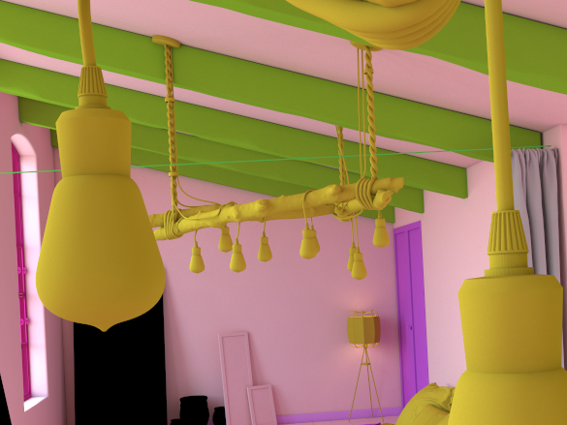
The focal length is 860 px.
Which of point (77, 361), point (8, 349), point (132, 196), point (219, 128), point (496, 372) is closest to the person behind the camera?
point (496, 372)

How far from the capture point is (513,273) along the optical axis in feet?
1.55

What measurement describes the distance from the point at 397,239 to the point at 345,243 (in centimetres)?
72

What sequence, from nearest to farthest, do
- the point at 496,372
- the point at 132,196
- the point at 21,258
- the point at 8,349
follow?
the point at 496,372
the point at 132,196
the point at 8,349
the point at 21,258

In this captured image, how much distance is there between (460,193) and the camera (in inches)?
320

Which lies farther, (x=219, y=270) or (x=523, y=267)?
(x=219, y=270)

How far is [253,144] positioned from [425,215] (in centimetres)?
276

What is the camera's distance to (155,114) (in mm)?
8001

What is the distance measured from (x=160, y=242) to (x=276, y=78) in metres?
5.90

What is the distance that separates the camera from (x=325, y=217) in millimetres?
11752

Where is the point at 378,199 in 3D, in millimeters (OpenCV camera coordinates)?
(538, -71, 4861)

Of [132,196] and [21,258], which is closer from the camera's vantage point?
[132,196]

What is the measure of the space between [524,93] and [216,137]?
342 centimetres

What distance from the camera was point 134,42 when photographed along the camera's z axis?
602 centimetres

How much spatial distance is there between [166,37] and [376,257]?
644 cm

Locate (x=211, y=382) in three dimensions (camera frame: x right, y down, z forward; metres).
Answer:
(-0.96, 2.29, 11.48)

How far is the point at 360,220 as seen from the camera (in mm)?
11781

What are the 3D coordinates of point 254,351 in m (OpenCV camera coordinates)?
(-0.39, 1.88, 11.54)

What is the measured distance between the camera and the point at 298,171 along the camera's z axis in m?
9.89

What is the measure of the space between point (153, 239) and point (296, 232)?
11.0 metres

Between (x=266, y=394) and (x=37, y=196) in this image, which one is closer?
(x=37, y=196)

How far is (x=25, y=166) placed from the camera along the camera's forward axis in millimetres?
10512

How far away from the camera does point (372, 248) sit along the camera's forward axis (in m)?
11.8
